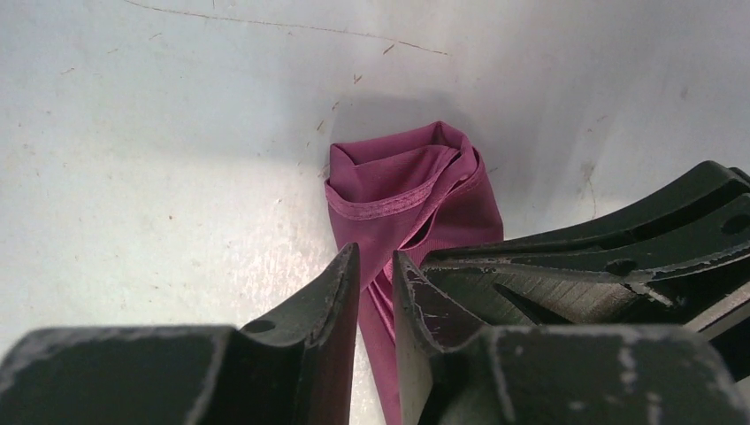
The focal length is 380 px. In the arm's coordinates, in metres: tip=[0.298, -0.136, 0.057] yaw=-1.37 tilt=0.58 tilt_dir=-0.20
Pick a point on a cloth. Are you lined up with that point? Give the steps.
Cloth: pixel (409, 197)
Spot straight below the gripper: (365, 245)
Gap right in the image ≈ 0.019 m
Gap up in the image ≈ 0.021 m
Image right, in the arm's axes = (cos(yaw), sin(yaw)) = (cos(-1.37), sin(-1.37)) = (0.199, -0.980)
Image up, in the arm's axes = (-sin(yaw), cos(yaw)) = (0.980, 0.199)
Move = gap right * image right + gap up * image up = 0.019 * (0.199, -0.980) + 0.021 * (0.980, 0.199) = (0.024, -0.014) m
Goal = tip + move = (0.298, -0.136) + (0.024, -0.014) = (0.322, -0.150) m
Length of the move = sqrt(0.024^2 + (-0.014)^2) = 0.028 m
Lined up (within 0.02 m)? 0.028 >= 0.02, so no
